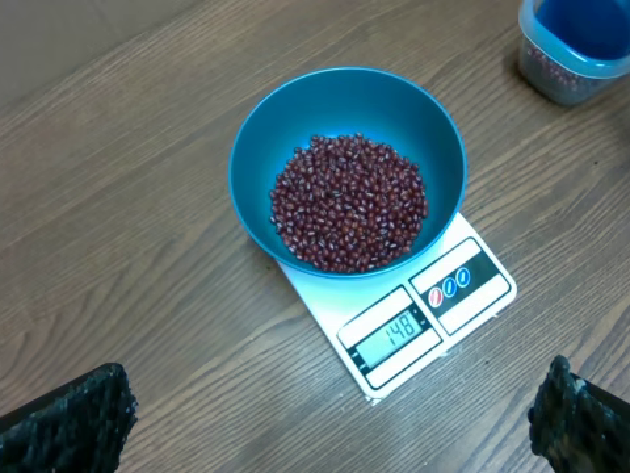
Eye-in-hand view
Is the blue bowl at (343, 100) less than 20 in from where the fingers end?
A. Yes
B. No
A.
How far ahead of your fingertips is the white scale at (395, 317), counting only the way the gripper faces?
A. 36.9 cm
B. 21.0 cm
B.
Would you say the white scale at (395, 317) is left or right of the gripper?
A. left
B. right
B.
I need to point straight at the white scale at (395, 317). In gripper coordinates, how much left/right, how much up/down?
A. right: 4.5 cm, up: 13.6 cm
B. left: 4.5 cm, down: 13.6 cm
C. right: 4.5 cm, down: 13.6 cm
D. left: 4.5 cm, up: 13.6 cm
C.
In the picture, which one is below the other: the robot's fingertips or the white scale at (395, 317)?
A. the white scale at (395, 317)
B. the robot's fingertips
B.
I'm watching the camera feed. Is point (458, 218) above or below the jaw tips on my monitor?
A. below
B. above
B.
